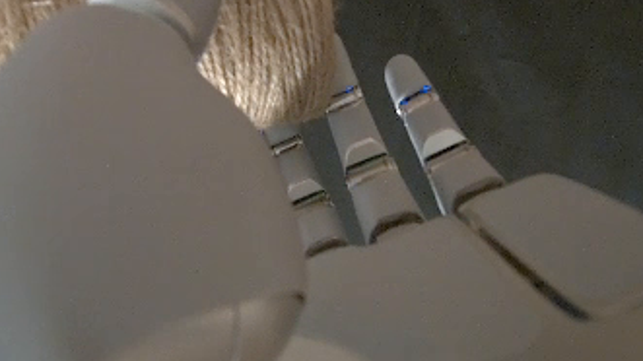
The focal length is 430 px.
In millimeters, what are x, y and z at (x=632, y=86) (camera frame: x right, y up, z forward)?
(274, 80, 420)

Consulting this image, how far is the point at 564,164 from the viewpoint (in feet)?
1.513

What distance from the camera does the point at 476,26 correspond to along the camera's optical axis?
0.520 meters

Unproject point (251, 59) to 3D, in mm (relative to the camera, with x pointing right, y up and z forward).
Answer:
(-20, 32, 118)

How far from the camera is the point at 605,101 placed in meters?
0.434

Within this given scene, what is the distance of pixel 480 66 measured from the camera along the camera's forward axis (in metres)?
0.519

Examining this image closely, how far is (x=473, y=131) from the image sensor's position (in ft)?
1.736

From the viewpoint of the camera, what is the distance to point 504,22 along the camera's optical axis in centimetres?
49.7

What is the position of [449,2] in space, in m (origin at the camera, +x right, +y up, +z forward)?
(0.155, 0.204, 0.544)

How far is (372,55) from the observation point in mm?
636

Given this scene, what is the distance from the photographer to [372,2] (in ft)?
2.074

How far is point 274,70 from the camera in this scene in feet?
0.394
